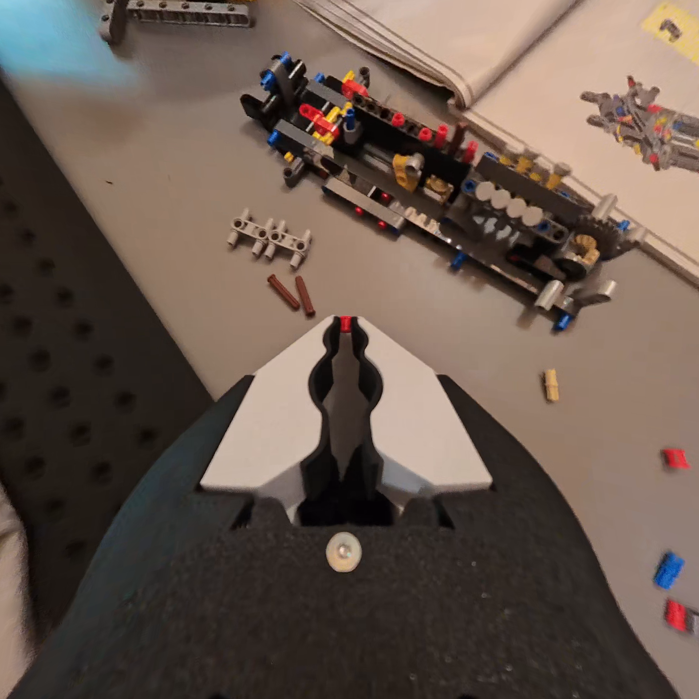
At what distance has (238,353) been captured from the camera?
0.532 feet

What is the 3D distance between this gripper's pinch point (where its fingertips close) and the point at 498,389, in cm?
8.8

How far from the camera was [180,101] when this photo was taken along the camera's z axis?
0.645ft

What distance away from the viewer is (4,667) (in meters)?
0.12

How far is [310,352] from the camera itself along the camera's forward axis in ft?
0.35

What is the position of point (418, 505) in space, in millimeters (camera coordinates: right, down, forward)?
(14, 32, 59)

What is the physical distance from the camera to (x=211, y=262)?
174 mm

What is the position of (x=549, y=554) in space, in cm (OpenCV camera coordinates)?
(3.6, 3.7, 5.3)

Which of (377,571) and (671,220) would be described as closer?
(377,571)

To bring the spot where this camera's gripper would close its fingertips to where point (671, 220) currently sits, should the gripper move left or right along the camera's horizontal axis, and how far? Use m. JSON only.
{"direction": "right", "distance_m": 0.185}

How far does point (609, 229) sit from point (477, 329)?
0.248 ft

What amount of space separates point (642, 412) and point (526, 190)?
0.13 metres

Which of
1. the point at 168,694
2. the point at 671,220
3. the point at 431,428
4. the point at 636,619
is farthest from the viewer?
the point at 671,220

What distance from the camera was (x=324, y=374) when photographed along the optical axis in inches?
4.02

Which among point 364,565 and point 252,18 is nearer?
point 364,565

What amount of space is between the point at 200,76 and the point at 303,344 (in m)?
0.22

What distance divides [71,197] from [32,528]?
17.7 cm

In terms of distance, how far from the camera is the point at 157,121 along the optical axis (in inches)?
7.64

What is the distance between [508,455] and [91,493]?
0.17 metres

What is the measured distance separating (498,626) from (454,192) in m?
0.18

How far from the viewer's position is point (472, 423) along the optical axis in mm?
78

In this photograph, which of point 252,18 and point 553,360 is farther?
point 252,18

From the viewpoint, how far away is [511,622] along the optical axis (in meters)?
0.04

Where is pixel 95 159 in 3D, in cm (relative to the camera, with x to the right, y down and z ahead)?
(-16.3, -12.2, 18.9)

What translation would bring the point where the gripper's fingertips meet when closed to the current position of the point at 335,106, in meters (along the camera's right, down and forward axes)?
(-0.008, -0.135, 0.029)

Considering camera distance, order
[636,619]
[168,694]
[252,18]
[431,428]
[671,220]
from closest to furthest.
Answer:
[168,694], [431,428], [636,619], [671,220], [252,18]

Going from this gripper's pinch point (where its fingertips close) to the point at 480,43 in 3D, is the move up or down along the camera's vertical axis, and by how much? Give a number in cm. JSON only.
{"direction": "up", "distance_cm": 17.4}
